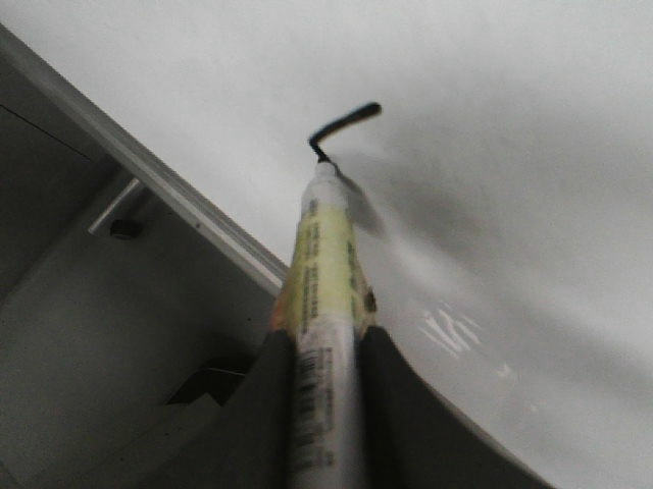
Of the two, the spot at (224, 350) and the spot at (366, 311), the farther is the spot at (224, 350).
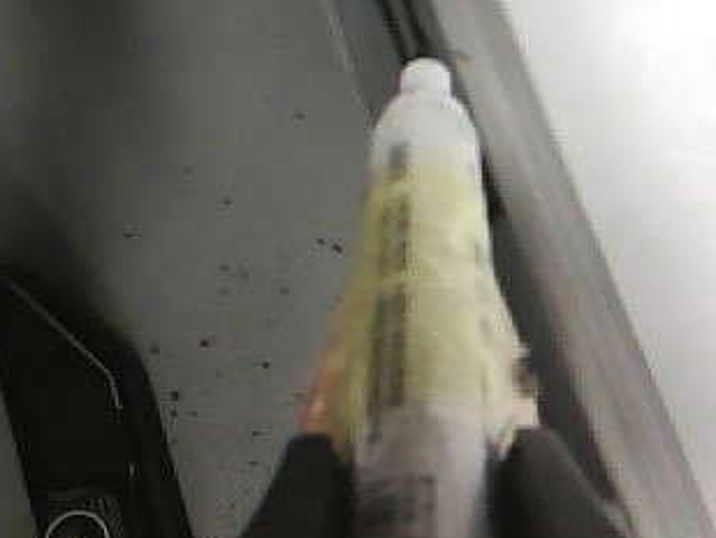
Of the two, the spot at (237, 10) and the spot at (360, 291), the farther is the spot at (237, 10).
